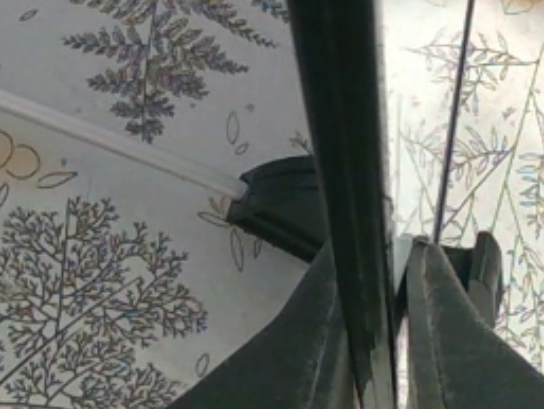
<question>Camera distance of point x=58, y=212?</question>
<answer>21.2 centimeters</answer>
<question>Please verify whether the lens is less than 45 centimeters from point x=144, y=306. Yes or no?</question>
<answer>yes</answer>
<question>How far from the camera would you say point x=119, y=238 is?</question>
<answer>21.6 centimeters</answer>
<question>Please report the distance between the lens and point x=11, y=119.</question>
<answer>21.5 centimeters</answer>
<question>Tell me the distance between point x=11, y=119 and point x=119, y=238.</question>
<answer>3.6 centimeters</answer>
